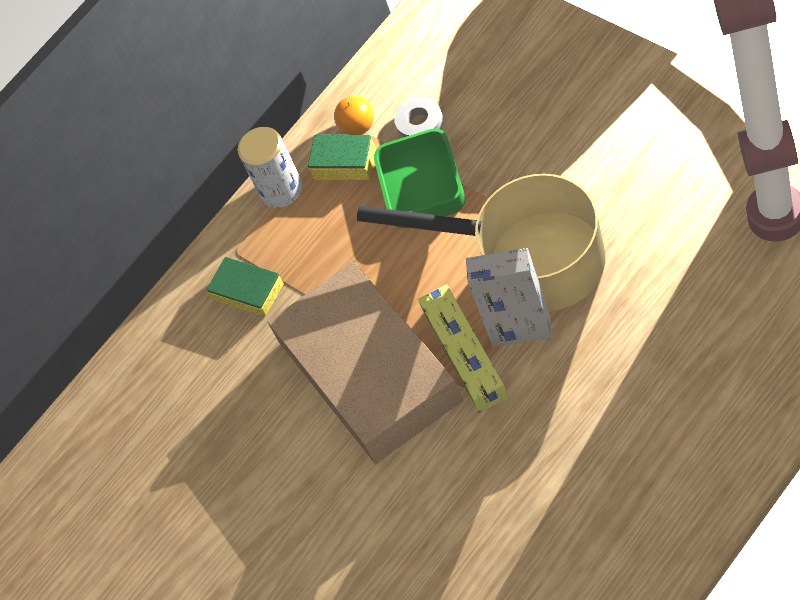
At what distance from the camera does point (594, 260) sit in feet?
9.254

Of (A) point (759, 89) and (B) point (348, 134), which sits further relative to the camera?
(B) point (348, 134)

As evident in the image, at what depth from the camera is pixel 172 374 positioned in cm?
294.9

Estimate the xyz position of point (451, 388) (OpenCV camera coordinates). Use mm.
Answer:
(69, 119, 2778)

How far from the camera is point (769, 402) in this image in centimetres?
271.6

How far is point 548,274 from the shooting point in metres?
2.778

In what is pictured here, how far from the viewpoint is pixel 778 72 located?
13.394 ft

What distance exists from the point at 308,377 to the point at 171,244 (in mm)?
641

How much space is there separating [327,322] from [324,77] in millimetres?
803

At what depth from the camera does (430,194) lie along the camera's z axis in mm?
3001

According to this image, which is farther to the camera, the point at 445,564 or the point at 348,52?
the point at 348,52

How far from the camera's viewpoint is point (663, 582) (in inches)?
103.22

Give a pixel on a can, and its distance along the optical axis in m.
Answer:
(270, 167), 2.964 m

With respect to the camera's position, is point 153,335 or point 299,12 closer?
point 153,335

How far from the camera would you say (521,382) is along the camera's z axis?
110.82 inches

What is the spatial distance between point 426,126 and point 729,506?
2.489ft

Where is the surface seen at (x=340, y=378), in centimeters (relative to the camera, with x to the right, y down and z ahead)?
(-8.1, 10.7, 280.7)

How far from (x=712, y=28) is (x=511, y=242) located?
1.413 metres

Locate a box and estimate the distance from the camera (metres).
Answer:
(509, 297), 2.741 metres
